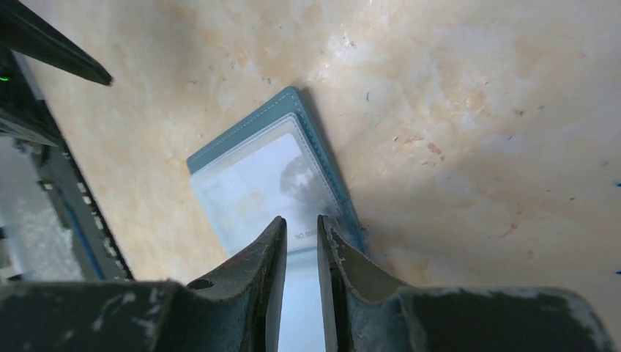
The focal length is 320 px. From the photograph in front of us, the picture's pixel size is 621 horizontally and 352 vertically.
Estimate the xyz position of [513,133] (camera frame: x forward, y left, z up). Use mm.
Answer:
(103, -66, 14)

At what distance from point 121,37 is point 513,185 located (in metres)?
0.273

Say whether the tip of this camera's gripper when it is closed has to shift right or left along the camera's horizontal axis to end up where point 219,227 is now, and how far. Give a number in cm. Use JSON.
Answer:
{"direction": "left", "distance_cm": 5.3}

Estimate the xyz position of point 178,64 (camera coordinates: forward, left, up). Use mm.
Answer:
(202, 85, 73)

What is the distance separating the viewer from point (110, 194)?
31.7 centimetres

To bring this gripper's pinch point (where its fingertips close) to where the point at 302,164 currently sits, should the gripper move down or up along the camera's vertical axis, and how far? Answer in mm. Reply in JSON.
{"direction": "up", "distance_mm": 27}

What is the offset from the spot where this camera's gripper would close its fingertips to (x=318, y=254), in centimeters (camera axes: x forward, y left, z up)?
(0.1, -0.7, -1.6)

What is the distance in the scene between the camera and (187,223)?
237 millimetres

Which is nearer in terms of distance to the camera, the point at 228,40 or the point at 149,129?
the point at 228,40

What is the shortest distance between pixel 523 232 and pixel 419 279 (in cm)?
4.4

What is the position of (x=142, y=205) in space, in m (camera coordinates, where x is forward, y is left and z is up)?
(0.278, 0.149, -0.024)

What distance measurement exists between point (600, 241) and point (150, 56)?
25.8cm

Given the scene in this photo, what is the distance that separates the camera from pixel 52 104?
365 millimetres

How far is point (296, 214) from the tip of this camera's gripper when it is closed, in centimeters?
1.0

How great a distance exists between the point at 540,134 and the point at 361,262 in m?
0.069

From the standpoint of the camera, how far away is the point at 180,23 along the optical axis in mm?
193

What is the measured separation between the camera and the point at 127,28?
231mm

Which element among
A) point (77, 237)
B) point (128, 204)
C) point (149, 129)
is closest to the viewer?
point (149, 129)

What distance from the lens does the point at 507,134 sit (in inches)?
4.08

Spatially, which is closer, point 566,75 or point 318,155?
point 566,75

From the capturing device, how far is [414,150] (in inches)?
4.85

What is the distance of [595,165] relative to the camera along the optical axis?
0.302 ft

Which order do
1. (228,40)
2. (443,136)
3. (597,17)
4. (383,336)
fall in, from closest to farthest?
(383,336) → (597,17) → (443,136) → (228,40)

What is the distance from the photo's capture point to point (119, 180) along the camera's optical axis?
29.6 cm

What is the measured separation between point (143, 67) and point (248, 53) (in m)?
0.111

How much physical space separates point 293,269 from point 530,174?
115mm

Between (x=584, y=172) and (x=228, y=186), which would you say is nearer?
(x=584, y=172)
